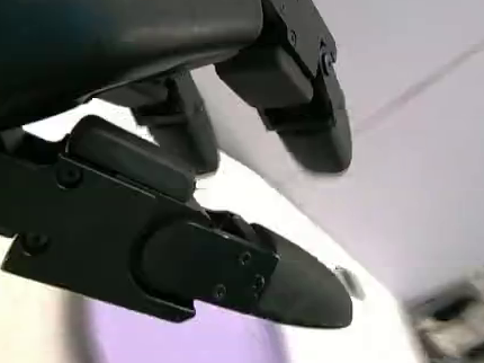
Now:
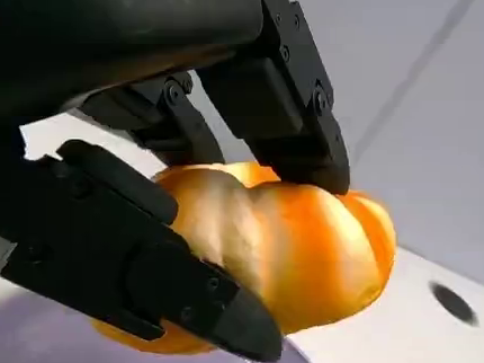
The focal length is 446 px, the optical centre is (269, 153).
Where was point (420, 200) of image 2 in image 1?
[352, 203]
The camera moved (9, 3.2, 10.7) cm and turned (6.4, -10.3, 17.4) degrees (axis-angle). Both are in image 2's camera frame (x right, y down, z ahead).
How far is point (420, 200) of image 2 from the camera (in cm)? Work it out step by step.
In image 1: (352, 203)
Lens distortion: small
With the camera's turn undone = (352, 203) rotated by (-6.4, 10.3, -17.4) degrees = (460, 216)
Disparity in x = 460 − 420 = 40 px
Pixels from centre = 460 − 269 = 191 px
Depth = (focal length × move right − pixels from centre × move ahead) ÷ disparity = (446 × 9 − 191 × 10.7) ÷ 40 = (4014 − 2043.7) ÷ 40 = 1970.3 ÷ 40 = 49.3 cm
